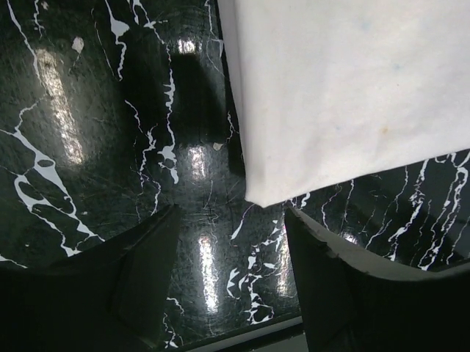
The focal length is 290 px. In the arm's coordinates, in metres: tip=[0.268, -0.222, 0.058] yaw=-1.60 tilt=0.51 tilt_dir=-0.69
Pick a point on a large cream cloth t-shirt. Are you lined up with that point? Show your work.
Large cream cloth t-shirt: pixel (351, 89)
Spot straight below the gripper: (209, 176)
Error right in the picture ≈ 0.086 m
Error up in the picture ≈ 0.056 m
Picture right, in the arm's axes = (cos(yaw), sin(yaw)) = (cos(-1.60), sin(-1.60)) = (-0.029, -1.000)
Picture up, in the arm's axes = (-sin(yaw), cos(yaw)) = (1.000, -0.029)
Move = error right × picture right + error up × picture up = 0.086 × (-0.029, -1.000) + 0.056 × (1.000, -0.029) = (0.054, -0.088) m
Goal = tip + move = (0.268, -0.222) + (0.054, -0.088) = (0.322, -0.310) m
Length of the move = √(0.054² + (-0.088)²) = 0.103 m
Lined up (within 0.02 m)? 0.103 ≥ 0.02, so no
